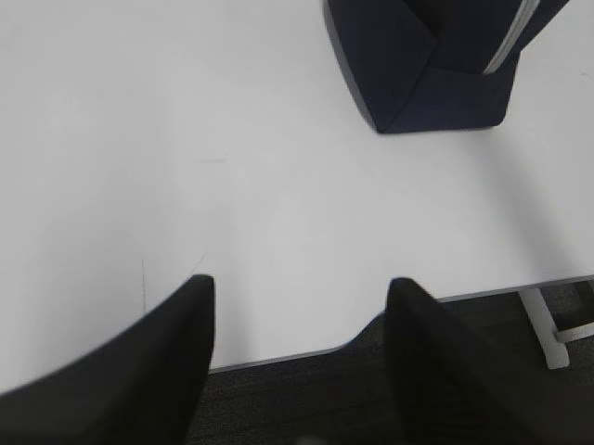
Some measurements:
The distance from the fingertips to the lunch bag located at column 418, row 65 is 31.9 cm.
